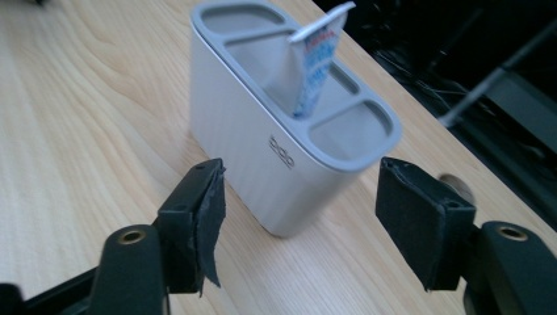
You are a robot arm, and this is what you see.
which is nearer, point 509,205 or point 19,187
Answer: Looks like point 19,187.
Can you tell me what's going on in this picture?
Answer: Two dark gripper fingers reach toward a pale grey holder on a light wood-grain table, with a white, blue and red packet or tube sticking out of the holder.
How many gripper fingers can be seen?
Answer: Two
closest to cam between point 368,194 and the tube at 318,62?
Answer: Closer: the tube at 318,62
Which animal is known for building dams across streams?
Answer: Beavers are known for building dams across streams.
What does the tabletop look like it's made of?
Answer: Light wood or wood-look laminate
